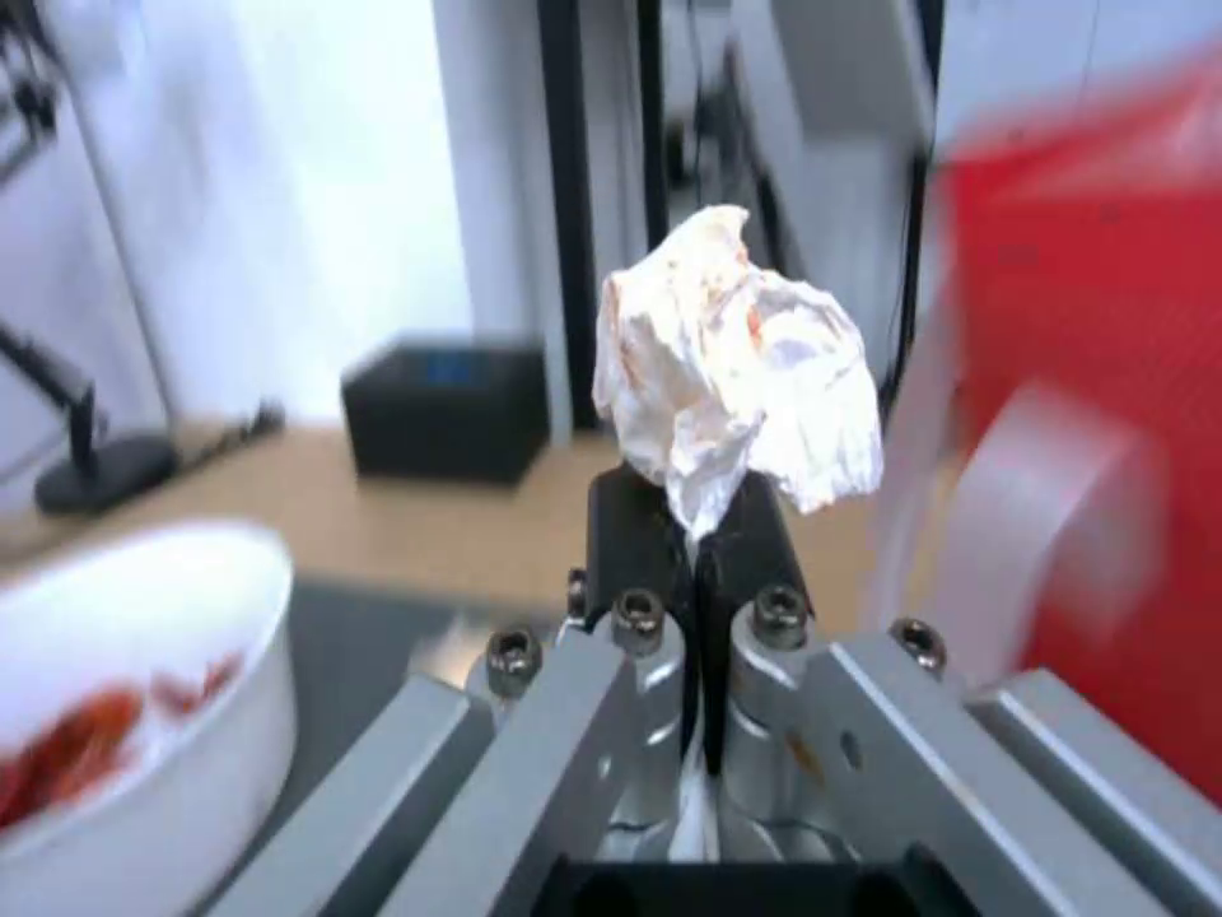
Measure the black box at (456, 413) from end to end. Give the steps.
True size ≈ 22.2 cm
Edges: (346, 410), (547, 416)
Size in the image = √((547 - 346)² + (416 - 410)²) = 201 px
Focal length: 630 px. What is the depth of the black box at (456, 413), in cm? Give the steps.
Depth = focal length × true size / size in the image = 630 × 22.2 / 201 = 69.6 cm
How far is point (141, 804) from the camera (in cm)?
29.9
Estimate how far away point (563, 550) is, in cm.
59.4
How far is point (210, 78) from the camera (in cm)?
77.7
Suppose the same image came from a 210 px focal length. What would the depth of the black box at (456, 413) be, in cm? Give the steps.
Depth = focal length × true size / size in the image = 210 × 22.2 / 201 = 23.2 cm
